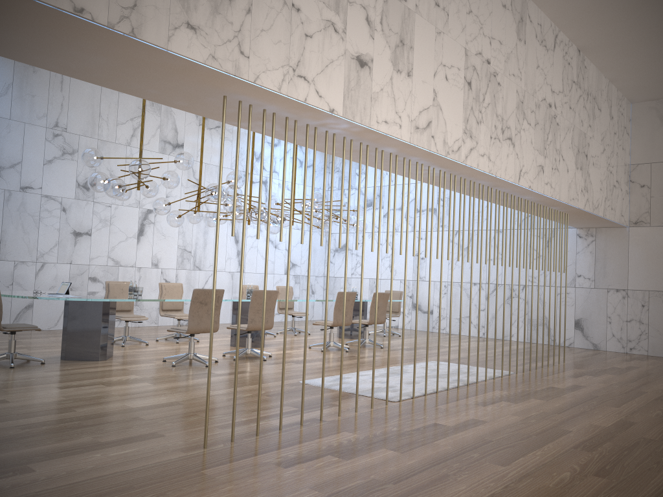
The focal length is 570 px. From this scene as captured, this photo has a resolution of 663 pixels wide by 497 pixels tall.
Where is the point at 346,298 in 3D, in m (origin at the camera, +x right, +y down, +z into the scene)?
(0.25, 0.84, 9.57)

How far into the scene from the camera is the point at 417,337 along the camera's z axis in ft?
41.3

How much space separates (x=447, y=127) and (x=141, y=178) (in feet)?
13.4

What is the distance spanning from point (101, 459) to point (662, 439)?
4.32 m

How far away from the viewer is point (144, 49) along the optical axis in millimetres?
3400

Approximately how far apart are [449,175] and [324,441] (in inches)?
151

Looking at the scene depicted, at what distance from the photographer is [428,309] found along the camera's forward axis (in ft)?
20.2

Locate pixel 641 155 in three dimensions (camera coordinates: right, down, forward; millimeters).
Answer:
(6151, -1841, 11375)

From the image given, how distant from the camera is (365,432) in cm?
452

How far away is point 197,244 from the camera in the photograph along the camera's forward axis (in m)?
13.2

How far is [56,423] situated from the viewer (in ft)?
14.3

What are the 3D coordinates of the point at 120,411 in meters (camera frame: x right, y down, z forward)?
(-1.77, 1.37, 4.82)

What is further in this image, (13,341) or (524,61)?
(524,61)

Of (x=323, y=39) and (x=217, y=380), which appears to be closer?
(x=323, y=39)

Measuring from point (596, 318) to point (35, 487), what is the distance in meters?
11.1

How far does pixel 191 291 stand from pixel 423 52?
9.05m

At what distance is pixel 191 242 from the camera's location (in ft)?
43.0

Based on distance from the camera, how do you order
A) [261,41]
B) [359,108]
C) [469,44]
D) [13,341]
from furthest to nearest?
1. [13,341]
2. [469,44]
3. [359,108]
4. [261,41]

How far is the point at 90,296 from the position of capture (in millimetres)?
7333

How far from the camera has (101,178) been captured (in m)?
7.65

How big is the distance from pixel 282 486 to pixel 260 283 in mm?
11529

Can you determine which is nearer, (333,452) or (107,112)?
(333,452)

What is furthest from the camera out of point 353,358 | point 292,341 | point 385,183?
point 385,183
